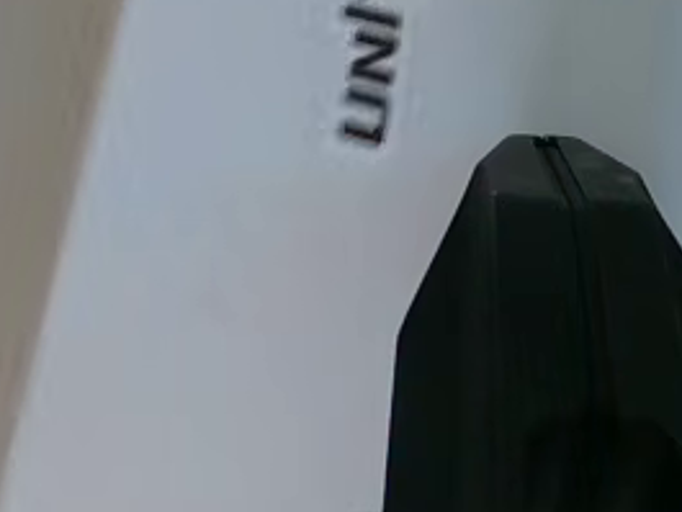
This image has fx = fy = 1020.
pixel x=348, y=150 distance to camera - 14.9 cm.
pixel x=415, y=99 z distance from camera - 14.7 cm.
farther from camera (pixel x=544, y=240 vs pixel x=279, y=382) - Pixel x=279, y=382.
